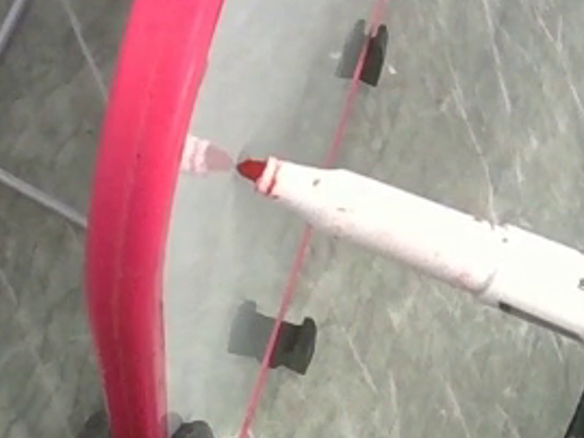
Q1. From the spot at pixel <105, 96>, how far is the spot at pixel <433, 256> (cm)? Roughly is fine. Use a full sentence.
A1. Measured in 3D, the distance from the spot at pixel <105, 96> to the spot at pixel <433, 256> is 30 centimetres.

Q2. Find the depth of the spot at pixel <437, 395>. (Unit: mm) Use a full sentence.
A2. Looking through the camera, the spot at pixel <437, 395> is about 465 millimetres away.

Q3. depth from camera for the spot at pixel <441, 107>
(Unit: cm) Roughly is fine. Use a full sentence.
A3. Relative to the camera, the spot at pixel <441, 107> sits at a depth of 53 centimetres.

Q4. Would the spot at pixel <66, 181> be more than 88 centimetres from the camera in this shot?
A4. no

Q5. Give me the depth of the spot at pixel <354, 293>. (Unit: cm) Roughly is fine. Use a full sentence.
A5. The spot at pixel <354, 293> sits 45 centimetres from the camera.

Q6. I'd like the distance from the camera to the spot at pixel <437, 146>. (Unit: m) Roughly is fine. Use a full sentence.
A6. Seen from the camera, the spot at pixel <437, 146> lies at a depth of 0.52 metres.

